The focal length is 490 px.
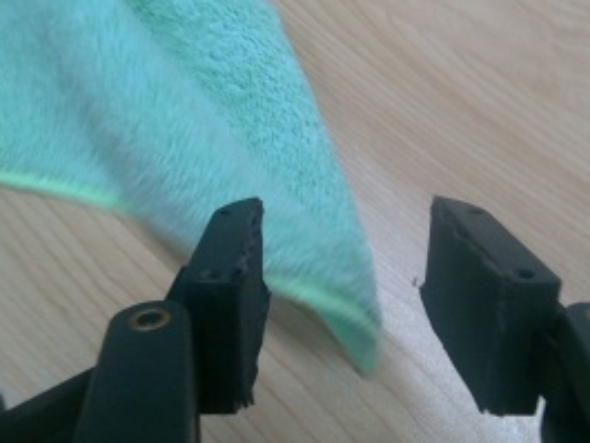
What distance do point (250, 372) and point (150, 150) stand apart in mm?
126

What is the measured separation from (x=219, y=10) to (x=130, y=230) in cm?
10.4

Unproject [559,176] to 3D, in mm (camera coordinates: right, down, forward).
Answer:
(94, -16, 170)

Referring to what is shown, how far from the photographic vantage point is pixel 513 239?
8.2cm

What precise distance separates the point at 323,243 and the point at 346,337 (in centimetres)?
3.2

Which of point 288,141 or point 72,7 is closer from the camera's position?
point 288,141

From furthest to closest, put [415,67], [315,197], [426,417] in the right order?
[415,67], [315,197], [426,417]

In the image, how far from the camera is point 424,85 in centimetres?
19.2

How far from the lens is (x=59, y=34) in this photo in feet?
0.69

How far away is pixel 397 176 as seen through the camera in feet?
0.58

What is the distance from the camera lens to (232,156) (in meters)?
0.18

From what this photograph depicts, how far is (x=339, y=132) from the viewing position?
0.19 metres

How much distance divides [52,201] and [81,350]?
61mm

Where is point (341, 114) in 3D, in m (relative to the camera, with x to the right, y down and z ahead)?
(0.019, -0.042, 0.190)

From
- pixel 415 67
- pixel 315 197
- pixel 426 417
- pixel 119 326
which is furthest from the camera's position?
pixel 415 67

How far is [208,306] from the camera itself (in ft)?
0.24

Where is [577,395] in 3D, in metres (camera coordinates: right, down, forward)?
(0.036, 0.022, 0.061)

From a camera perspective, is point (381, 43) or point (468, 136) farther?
point (381, 43)

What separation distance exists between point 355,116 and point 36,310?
13.6 centimetres

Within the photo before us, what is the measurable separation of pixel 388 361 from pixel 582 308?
0.292 feet

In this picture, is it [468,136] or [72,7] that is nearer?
[468,136]

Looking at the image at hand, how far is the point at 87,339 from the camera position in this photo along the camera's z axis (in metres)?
0.17

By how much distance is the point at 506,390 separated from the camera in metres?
0.08
